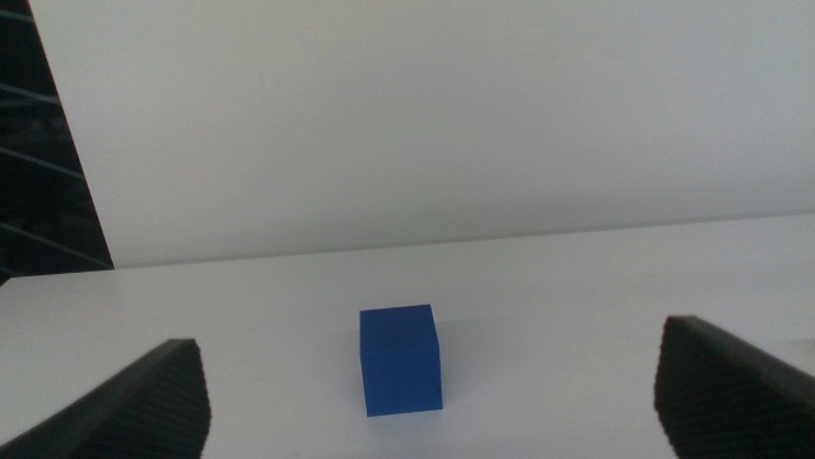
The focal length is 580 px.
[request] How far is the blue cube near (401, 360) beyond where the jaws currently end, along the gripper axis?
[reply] 202 millimeters
